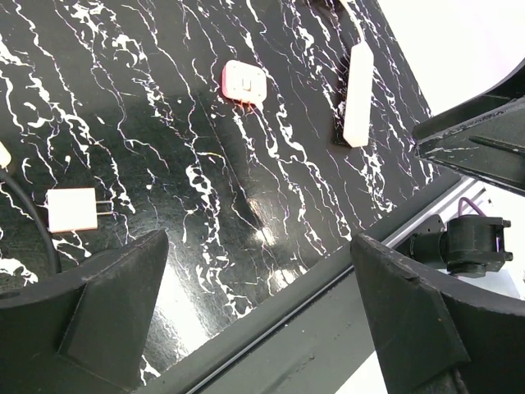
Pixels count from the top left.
Query: With y measured upward from the image's bottom edge, is the y of the pink-edged white adapter greater than the y of the plug?
Result: Yes
Query: Which side of the pink-edged white adapter needs a block so the plug can't slide sideways into it, right or left, from the camera's view?
Result: Left
Query: If the hand sits mid-frame, which side of it, right or left, has less room to spare because of the plug?
Result: Left
Query: Which of the plug or the pink-edged white adapter would a ball rolled straight from the camera at constant speed hit first, if aimed at each in turn?
Result: The plug
Query: If someone said the pink-edged white adapter is nearer the camera than the plug, would they be right or wrong?
Result: Wrong
